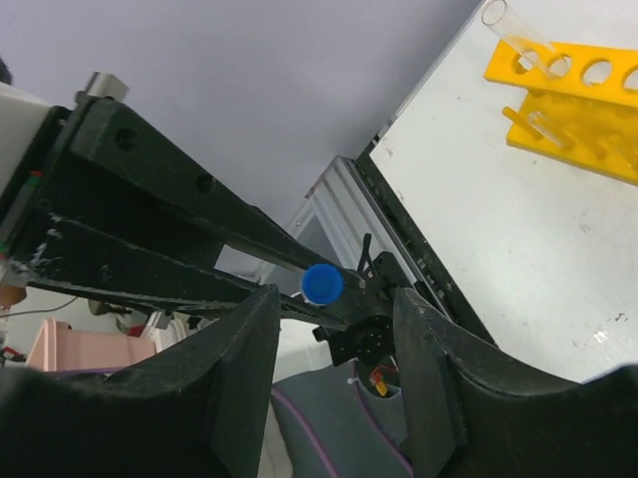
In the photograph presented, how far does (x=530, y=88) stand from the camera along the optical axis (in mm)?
357

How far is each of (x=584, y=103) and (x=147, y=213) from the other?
0.395 m

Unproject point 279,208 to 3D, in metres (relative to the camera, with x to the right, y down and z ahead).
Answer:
(-0.063, -0.050, 0.722)

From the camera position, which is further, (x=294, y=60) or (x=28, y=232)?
(x=294, y=60)

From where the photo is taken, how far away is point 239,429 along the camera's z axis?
0.084 meters

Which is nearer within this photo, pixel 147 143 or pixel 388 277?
pixel 147 143

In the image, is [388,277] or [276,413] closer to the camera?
[388,277]

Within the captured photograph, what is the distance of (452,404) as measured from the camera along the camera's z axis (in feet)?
0.211

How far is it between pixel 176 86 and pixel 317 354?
0.346 m

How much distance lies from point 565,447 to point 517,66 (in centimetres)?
40.6

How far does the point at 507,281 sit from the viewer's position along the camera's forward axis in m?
0.435

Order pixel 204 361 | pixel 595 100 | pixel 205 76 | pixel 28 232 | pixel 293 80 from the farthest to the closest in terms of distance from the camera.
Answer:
1. pixel 293 80
2. pixel 205 76
3. pixel 595 100
4. pixel 28 232
5. pixel 204 361

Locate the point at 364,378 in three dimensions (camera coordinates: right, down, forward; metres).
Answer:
(0.058, 0.177, 0.553)

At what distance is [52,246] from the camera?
139mm

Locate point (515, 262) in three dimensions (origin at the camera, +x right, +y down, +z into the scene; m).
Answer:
(0.200, 0.024, 0.431)

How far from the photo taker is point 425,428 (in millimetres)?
84

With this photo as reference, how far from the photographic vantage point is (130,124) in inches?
5.86

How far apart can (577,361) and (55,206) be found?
40.5 centimetres

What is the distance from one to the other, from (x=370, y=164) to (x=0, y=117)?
0.539m

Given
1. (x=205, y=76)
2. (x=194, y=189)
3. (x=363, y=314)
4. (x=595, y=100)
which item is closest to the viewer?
(x=194, y=189)

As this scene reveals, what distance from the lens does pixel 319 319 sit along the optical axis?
0.616ft

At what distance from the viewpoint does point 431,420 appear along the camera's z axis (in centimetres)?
7.8

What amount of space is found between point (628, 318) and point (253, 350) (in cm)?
37.1
